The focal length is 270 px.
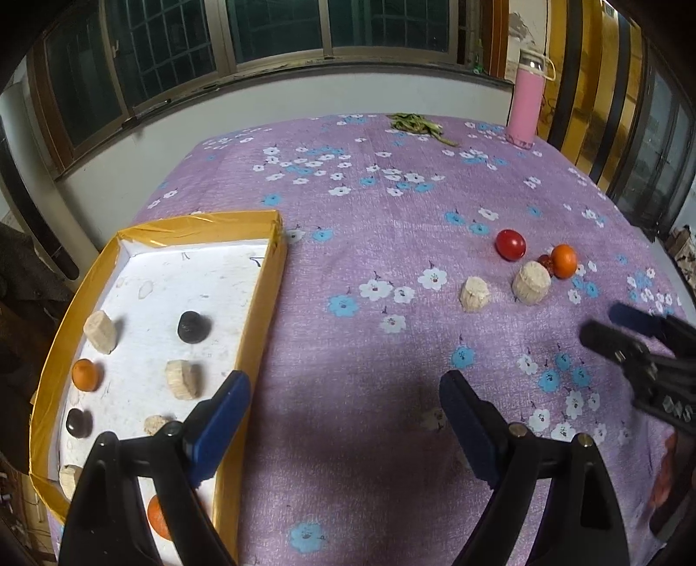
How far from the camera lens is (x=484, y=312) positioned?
0.644 ft

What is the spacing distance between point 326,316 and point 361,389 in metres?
0.064

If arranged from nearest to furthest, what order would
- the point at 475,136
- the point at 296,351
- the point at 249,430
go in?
the point at 249,430 → the point at 296,351 → the point at 475,136

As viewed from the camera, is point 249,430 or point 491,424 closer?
point 491,424

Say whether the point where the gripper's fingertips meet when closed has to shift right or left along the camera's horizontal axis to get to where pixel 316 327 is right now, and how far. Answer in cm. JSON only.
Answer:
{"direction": "left", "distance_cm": 2.1}

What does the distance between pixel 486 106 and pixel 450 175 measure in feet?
3.772

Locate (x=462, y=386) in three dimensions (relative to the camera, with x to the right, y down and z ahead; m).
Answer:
(0.047, 0.034, 0.094)

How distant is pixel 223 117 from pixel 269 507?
1375mm

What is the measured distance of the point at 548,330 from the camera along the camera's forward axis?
0.595 feet

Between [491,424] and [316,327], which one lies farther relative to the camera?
[316,327]

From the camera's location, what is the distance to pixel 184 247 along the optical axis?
0.847 feet

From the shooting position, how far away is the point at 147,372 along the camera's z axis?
175 mm

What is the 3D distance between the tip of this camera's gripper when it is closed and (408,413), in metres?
0.063

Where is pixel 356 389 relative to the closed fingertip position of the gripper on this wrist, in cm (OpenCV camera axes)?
(0.9, 2.4, 4.0)

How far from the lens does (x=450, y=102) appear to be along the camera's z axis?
0.949 m

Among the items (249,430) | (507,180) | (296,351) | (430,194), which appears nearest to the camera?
(249,430)

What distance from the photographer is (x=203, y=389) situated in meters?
0.170

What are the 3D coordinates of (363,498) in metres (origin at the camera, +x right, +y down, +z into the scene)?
(0.012, 0.118, 0.127)

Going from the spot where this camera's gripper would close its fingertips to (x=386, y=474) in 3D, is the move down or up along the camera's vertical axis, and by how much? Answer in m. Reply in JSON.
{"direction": "down", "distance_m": 0.070}

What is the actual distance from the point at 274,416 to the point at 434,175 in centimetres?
34.5

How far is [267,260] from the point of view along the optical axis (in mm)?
191

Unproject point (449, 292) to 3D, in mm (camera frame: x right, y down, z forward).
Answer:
(87, -6, 210)

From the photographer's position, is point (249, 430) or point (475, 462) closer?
point (475, 462)

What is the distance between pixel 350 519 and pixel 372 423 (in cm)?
6.5

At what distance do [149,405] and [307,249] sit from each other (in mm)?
200

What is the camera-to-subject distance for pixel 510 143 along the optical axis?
1.426 feet

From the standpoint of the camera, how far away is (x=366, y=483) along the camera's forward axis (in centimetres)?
13.2
